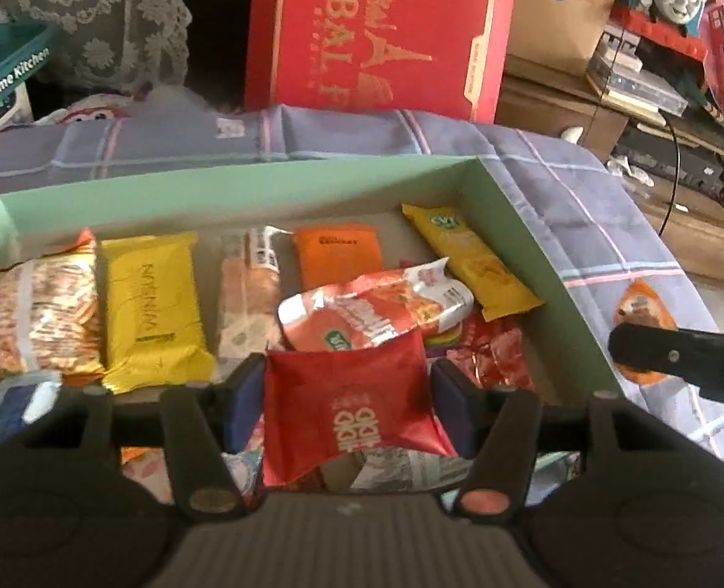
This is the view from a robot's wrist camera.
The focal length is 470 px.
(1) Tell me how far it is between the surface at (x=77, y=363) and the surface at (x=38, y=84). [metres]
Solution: It comes to 0.947 m.
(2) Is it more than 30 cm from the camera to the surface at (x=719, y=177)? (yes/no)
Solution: Yes.
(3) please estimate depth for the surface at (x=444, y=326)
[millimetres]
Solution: It's roughly 296 mm from the lens.
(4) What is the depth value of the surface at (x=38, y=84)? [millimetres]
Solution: 783 mm, roughly.
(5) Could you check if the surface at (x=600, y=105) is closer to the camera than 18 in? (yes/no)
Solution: No.
